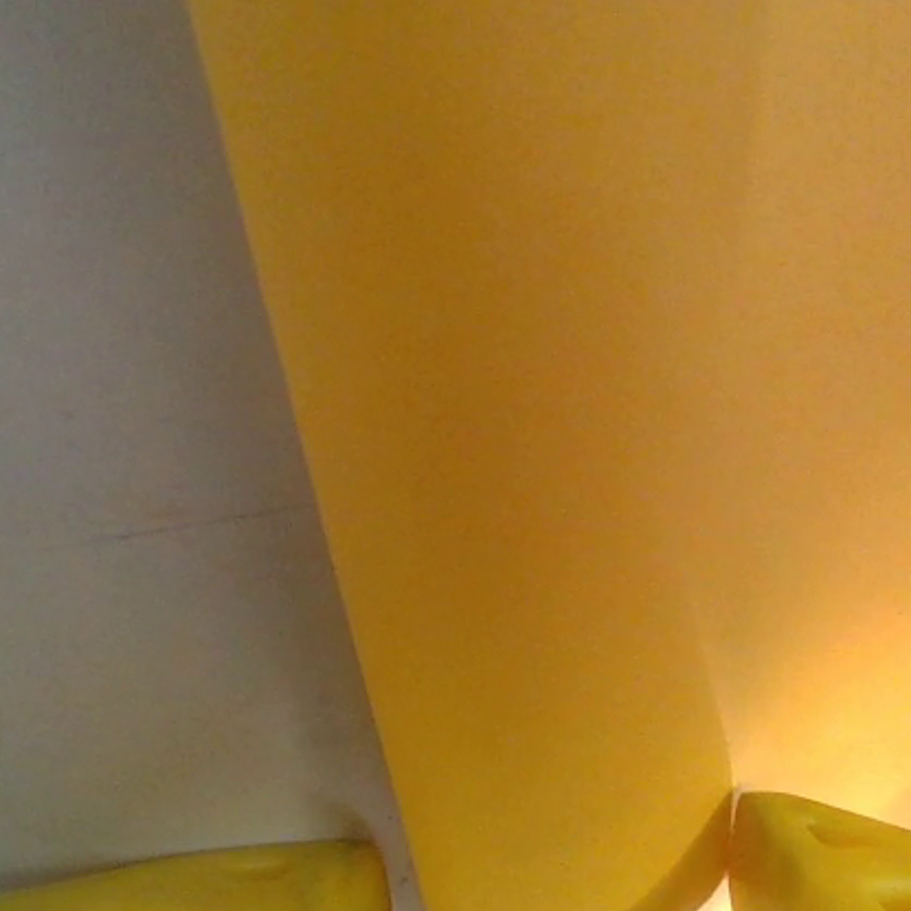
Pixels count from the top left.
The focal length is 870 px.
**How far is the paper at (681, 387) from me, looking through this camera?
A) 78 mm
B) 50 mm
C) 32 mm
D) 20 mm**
A) 78 mm

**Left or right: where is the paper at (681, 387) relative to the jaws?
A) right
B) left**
A) right

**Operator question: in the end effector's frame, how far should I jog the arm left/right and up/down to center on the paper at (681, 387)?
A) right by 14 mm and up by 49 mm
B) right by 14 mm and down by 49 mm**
A) right by 14 mm and up by 49 mm

